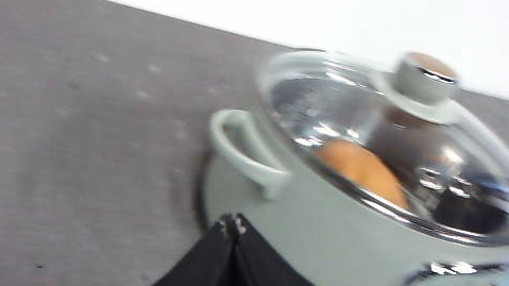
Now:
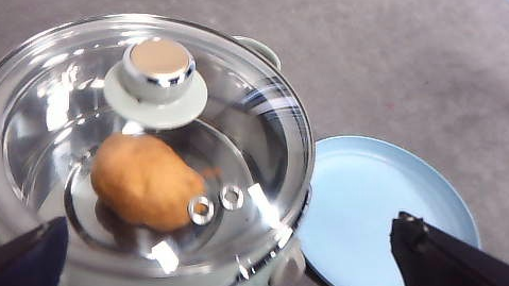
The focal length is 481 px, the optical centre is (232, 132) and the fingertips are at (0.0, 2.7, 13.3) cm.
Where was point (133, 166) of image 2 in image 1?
[355, 159]
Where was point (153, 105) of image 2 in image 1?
[410, 99]
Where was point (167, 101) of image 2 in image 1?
[421, 100]
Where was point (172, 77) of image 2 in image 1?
[441, 77]
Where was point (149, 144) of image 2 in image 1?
[371, 155]
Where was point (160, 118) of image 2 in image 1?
[411, 108]
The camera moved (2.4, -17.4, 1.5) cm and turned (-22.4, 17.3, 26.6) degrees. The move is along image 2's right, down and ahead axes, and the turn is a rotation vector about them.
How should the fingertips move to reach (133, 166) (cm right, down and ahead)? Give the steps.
Same point in image 1: (355, 159)
Lens distortion: small
Corrected for the turn = (355, 159) rotated by (22.4, -17.3, -26.6) degrees = (168, -55)
Shift in y = -55 − 166 = -221 px
Pixels from centre = -55 − 132 = -187 px
Depth = (focal length × move down − pixels from centre × move ahead) / shift = (481 × (-17.4) − (-187) × 1.5) / (-221) = (-8369.4 − (-280.5)) / (-221) = -8088.9 / (-221) = 36.6 cm
Right of the camera = (x − centre x) × depth / focal length = (133 − 232) × 36.6 / 481 = -7.5 cm
Down from the camera = (y − centre y) × depth / focal length = (166 − 132) × 36.6 / 481 = 2.6 cm
Offset = (right, down, depth) − fingertips = (-7.5, 2.6, 36.6) − (0.0, 2.7, 13.3) = (-7.5, -0.1, 23.3) cm
If I closed now, would that point be between the fingertips? no
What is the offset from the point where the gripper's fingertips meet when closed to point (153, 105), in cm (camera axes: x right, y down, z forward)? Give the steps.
Same point in image 1: (410, 99)
Lens distortion: small
Corrected for the turn = (410, 99) rotated by (22.4, -17.3, -26.6) degrees = (192, -144)
Shift in y = -144 − 105 = -249 px
Pixels from centre = -144 − 132 = -276 px
Depth = (focal length × move down − pixels from centre × move ahead) / shift = (481 × (-17.4) − (-276) × 1.5) / (-249) = (-8369.4 − (-414)) / (-249) = -7955.4 / (-249) = 31.9 cm
Right of the camera = (x − centre x) × depth / focal length = (153 − 232) × 31.9 / 481 = -5.2 cm
Down from the camera = (y − centre y) × depth / focal length = (105 − 132) × 31.9 / 481 = -1.8 cm
Offset = (right, down, depth) − fingertips = (-5.2, -1.8, 31.9) − (0.0, 2.7, 13.3) = (-5.2, -4.5, 18.6) cm
If I closed now, would that point be between the fingertips? no
